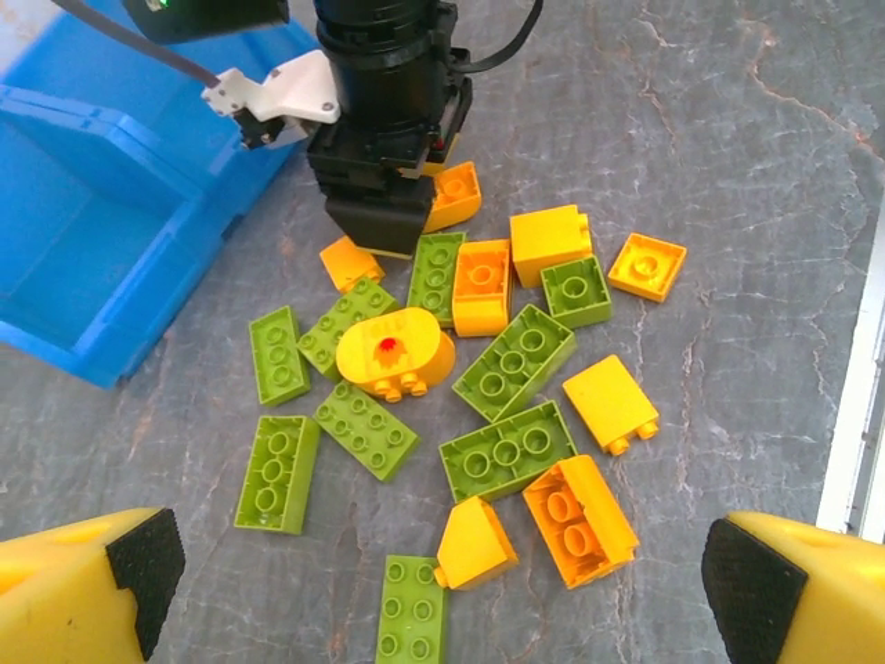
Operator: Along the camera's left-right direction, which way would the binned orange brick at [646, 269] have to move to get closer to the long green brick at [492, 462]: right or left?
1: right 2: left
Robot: 2
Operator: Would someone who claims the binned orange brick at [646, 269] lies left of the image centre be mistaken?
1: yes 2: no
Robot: 1
